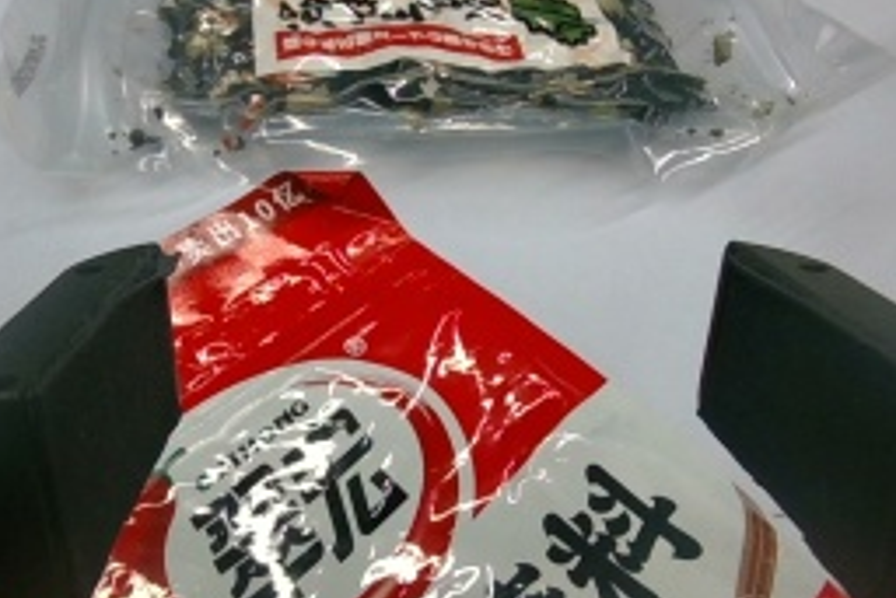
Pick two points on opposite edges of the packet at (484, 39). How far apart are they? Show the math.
True span ≈ 27.3 cm
Edge pixels: (2, 34), (866, 44)
Span in pixels = √((866 − 2)² + (44 − 34)²) = 864 px
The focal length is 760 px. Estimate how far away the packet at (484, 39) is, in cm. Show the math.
Distance from the camera = focal length × true span ÷ span in pixels = 760 × 27.3 ÷ 864 = 24.0 cm
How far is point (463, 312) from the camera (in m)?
0.19
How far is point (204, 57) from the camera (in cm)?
22.8
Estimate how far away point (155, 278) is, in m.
0.10
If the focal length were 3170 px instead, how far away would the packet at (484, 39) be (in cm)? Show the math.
Distance from the camera = focal length × true span ÷ span in pixels = 3170 × 27.3 ÷ 864 = 100.2 cm
